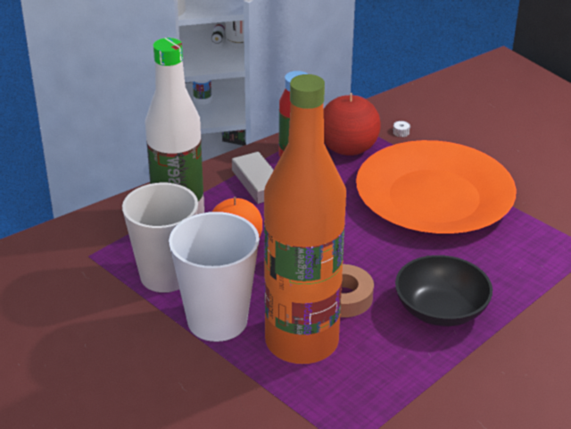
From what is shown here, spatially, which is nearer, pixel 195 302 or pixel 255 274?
pixel 195 302

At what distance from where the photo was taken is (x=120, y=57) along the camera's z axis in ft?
7.522

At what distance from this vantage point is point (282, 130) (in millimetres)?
1361

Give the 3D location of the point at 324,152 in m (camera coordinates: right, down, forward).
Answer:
(0.035, -0.055, 0.984)

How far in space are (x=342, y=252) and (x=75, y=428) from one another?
30.0 cm

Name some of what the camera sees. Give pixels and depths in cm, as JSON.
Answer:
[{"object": "plate", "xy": [435, 187], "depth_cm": 133.5}, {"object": "cup", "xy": [156, 239], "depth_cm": 112.9}]

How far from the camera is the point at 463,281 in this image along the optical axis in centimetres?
118.2

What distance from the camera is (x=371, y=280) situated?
117.4cm

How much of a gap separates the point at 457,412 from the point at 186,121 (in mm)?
416

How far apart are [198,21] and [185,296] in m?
1.418

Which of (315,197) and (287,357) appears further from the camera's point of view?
(287,357)

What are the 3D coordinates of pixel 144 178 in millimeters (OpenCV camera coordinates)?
(-317, -81, 2467)

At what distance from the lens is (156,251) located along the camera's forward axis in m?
1.141

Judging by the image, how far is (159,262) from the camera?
1152mm

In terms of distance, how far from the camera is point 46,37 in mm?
2328

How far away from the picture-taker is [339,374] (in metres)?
1.089

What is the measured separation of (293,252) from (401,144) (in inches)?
16.11

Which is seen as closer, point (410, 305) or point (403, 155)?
point (410, 305)
